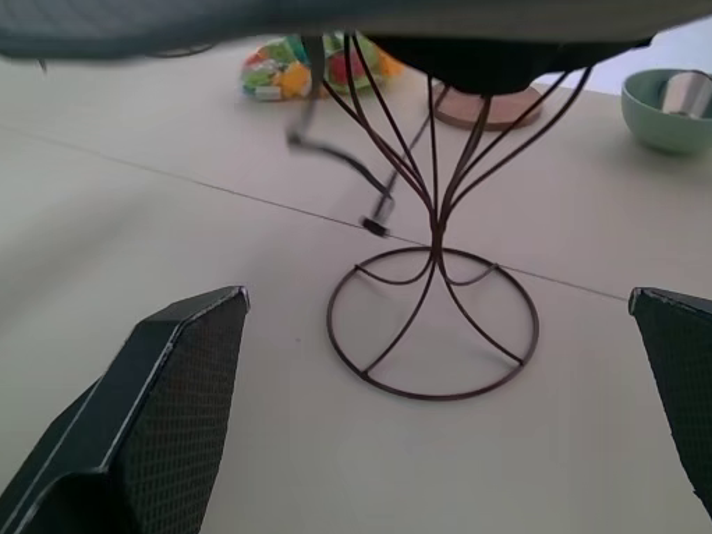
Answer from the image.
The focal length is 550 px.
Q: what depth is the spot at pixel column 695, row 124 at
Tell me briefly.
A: Roughly 470 mm from the viewpoint.
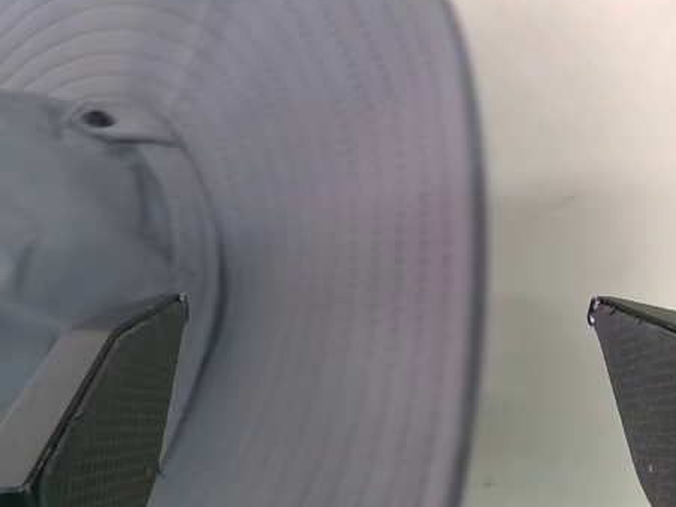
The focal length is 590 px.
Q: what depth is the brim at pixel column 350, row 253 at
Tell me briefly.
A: Roughly 150 mm from the viewpoint.
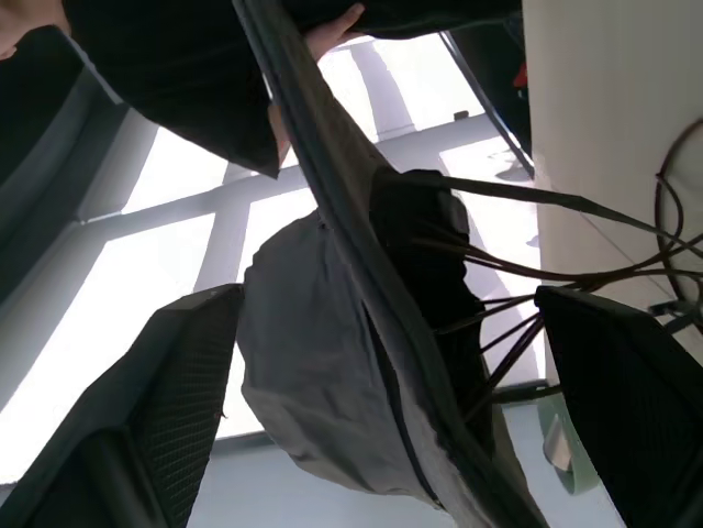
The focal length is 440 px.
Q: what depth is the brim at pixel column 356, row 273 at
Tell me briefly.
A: Roughly 78 mm from the viewpoint.
